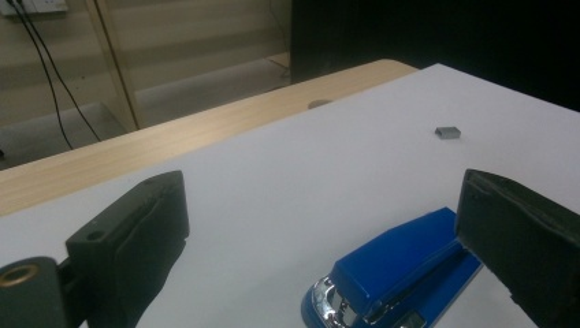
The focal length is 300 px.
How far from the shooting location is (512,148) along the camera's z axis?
1.051 feet

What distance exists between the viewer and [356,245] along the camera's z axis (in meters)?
0.216

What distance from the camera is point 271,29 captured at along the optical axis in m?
1.585

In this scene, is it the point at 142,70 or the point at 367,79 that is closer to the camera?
the point at 367,79

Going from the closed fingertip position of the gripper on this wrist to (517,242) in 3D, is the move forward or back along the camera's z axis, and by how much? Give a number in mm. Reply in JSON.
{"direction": "back", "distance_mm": 47}

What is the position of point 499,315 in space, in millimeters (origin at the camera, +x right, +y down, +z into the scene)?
(129, 93, 181)

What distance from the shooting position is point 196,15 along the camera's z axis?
1.316m

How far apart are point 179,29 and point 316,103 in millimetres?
1139

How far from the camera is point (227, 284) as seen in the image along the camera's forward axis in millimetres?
189

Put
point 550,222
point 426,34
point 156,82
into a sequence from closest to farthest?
point 550,222 → point 426,34 → point 156,82

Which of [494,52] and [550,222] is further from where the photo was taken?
[494,52]

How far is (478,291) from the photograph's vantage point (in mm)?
192

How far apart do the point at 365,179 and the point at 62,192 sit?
0.278m

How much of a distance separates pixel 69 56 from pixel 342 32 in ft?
3.323

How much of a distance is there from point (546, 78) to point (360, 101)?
52.0 cm

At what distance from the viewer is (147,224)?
0.071 m

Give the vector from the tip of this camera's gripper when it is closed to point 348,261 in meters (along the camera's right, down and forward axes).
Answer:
(0.017, 0.038, 0.024)

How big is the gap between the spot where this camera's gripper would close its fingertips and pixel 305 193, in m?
0.143

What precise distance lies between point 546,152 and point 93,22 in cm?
135.4

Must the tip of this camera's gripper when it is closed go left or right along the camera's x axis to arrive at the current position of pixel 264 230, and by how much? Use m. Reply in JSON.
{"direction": "left", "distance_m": 0.029}

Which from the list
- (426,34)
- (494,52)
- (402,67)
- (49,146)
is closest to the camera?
(402,67)

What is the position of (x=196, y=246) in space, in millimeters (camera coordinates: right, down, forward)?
(-66, 58, 209)

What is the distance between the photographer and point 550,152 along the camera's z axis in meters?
0.317

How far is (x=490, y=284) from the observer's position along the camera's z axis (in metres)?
0.196

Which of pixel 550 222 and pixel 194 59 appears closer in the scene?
pixel 550 222

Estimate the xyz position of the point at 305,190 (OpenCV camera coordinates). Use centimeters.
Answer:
(1.3, 2.3, 25.7)

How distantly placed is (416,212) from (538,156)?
17.7 cm
